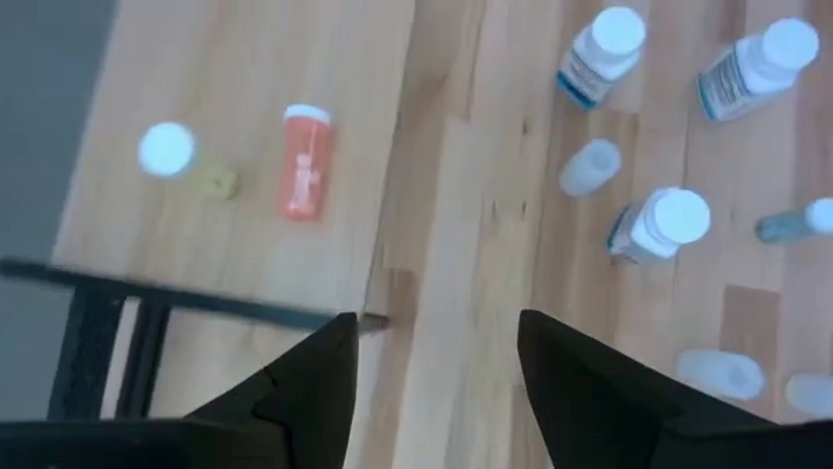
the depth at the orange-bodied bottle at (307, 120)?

26.5 cm

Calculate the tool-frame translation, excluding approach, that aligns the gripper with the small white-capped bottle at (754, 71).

right 26.9 cm; up 7.1 cm

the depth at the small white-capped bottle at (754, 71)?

34.8 cm

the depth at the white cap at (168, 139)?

21.6 cm

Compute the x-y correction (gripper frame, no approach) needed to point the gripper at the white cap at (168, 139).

left 12.1 cm; up 3.4 cm

